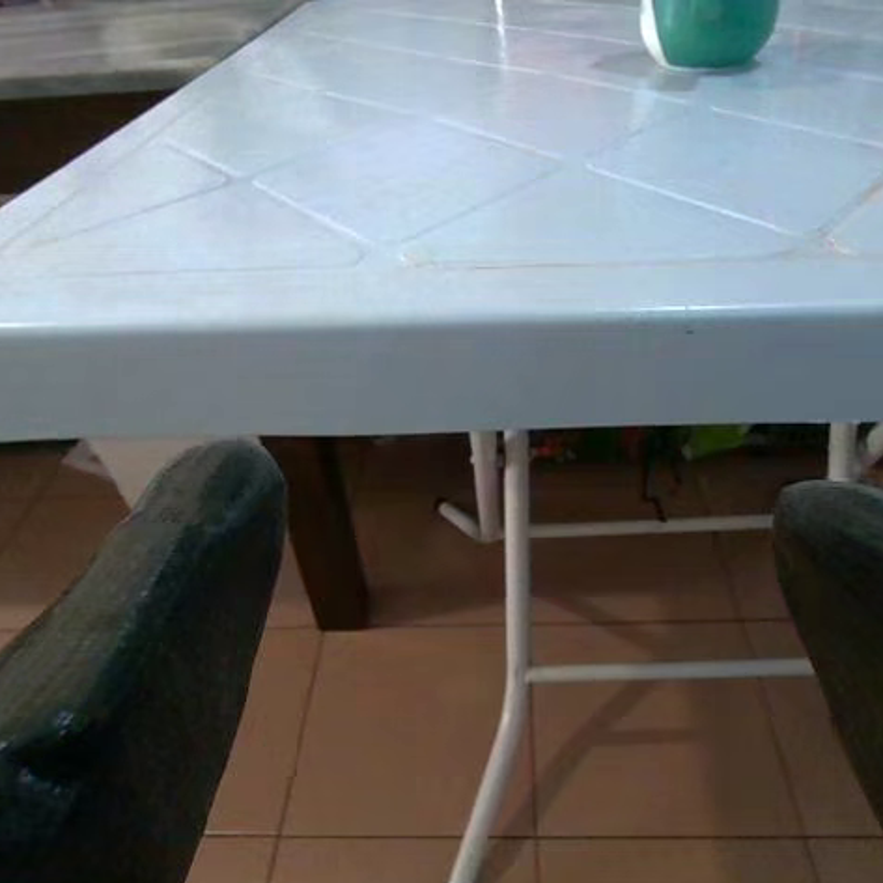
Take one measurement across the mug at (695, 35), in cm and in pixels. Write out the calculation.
Physical span ≈ 7.3 cm
Endpoints: (641, 35), (771, 35)
Span in the image = 771 - 641 = 130 px
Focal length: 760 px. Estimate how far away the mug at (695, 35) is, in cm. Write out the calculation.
Depth = focal length × physical span / span in the image = 760 × 7.3 / 130 = 42.7 cm
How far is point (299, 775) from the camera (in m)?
0.89
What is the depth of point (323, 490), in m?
0.89
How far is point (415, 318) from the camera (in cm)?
21.9
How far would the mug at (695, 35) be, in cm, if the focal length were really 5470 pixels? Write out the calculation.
Depth = focal length × physical span / span in the image = 5470 × 7.3 / 130 = 307.2 cm
